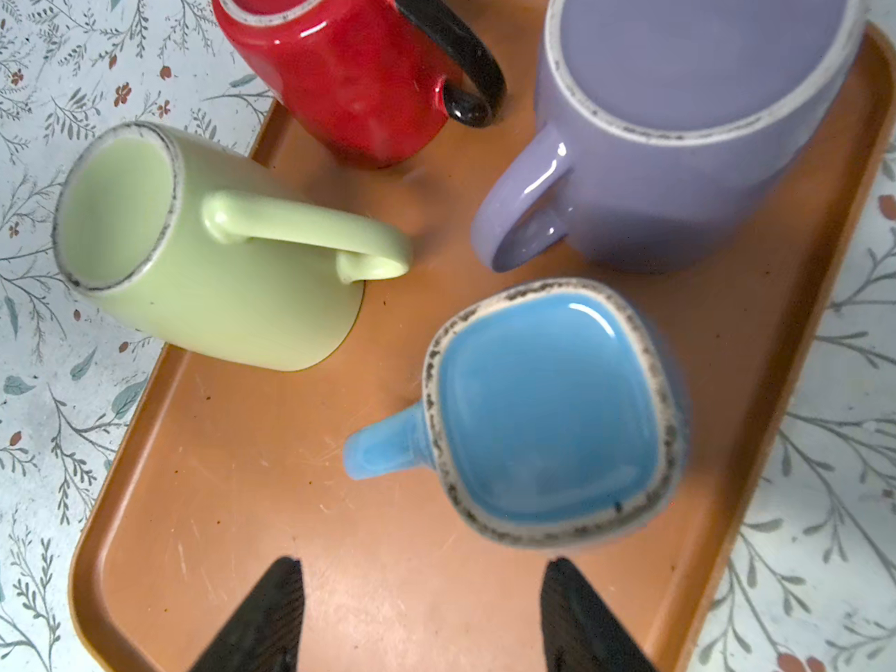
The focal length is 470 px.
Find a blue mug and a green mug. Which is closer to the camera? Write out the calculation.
Blue mug: pixel (552, 408), depth ≈ 9.8 cm
Green mug: pixel (213, 270), depth ≈ 16.0 cm
Depths: 9.8 < 16.0
Closer to the camera: blue mug
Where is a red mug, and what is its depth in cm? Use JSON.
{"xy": [336, 35], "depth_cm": 16.9}
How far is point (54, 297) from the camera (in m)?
0.315
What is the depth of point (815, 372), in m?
0.171
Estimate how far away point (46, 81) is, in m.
0.361
